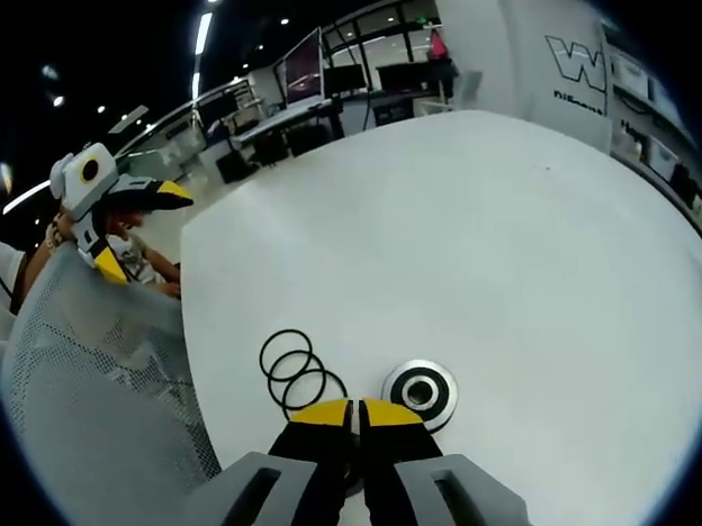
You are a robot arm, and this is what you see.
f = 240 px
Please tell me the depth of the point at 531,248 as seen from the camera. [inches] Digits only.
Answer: 7.3
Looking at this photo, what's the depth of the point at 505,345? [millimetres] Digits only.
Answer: 130
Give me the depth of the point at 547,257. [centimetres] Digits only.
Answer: 17.3
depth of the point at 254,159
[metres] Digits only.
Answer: 3.291
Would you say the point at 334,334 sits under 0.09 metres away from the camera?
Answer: no
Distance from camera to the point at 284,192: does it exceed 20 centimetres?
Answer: yes
